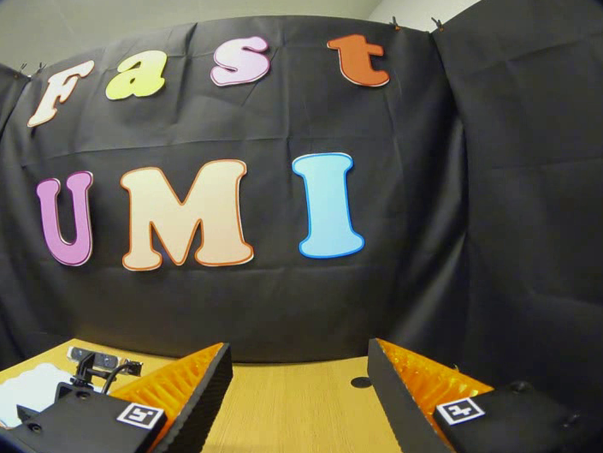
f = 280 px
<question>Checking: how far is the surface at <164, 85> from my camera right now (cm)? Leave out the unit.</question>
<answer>69.9</answer>
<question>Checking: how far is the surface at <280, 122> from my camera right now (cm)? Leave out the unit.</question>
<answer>73.6</answer>
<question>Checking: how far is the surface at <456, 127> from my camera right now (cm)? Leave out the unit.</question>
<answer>75.0</answer>
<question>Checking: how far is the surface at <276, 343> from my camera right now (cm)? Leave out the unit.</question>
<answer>69.8</answer>
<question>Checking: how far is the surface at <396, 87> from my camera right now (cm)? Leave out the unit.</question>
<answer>76.3</answer>
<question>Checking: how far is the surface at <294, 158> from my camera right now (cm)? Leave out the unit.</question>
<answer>73.4</answer>
